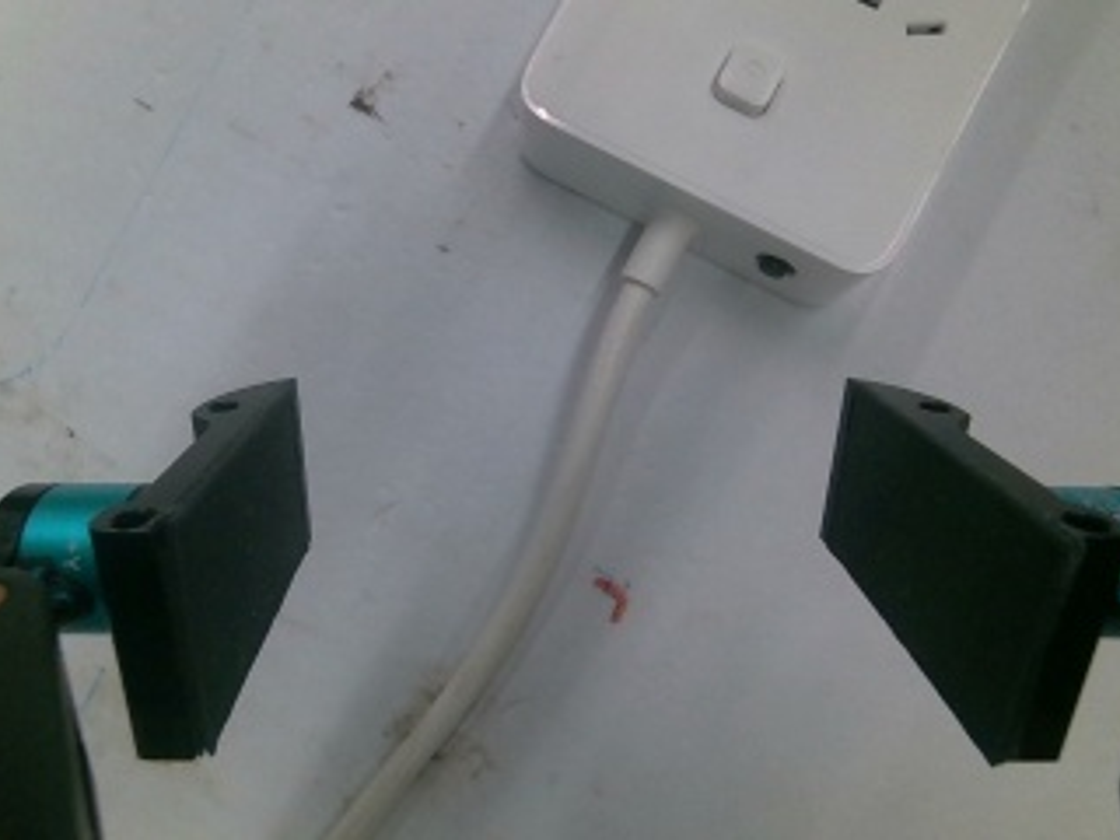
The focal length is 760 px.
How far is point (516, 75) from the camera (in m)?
0.19
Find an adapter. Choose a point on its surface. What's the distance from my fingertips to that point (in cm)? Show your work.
Where the fingertips would meet: pixel (569, 463), depth ≈ 11.2 cm
Adapter: pixel (761, 113), depth ≈ 15.4 cm
Forward = object depth - fingertip depth = 15.4 - 11.2 = 4.2 cm
Right of the fingertips ≈ 4.3 cm
Down from the fingertips ≈ -6.9 cm
Total distance = √(forward² + right² + down²) = √(4.2² + 4.3² + (-6.9)²) = 9.2 cm
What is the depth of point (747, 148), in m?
0.15
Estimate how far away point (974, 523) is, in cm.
8.0
